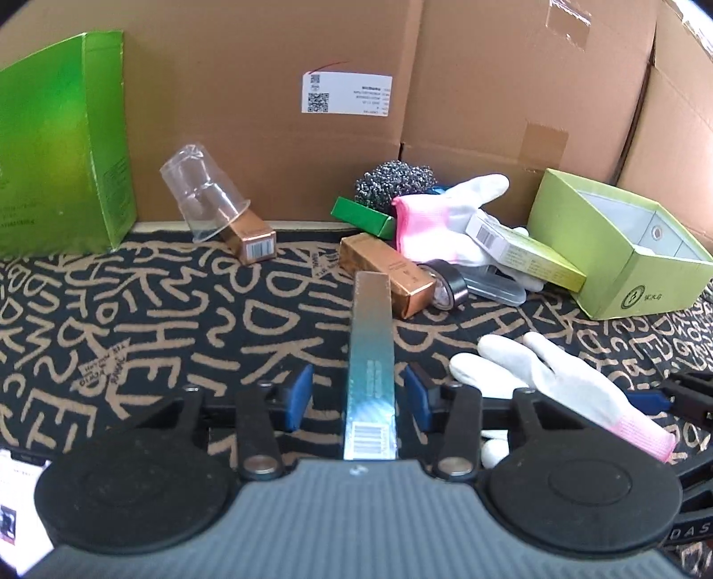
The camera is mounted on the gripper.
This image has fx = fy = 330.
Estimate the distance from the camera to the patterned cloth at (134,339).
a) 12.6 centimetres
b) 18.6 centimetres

b) 18.6 centimetres

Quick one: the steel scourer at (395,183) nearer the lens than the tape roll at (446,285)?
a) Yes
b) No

b) No

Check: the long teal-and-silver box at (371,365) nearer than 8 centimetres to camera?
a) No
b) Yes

a) No

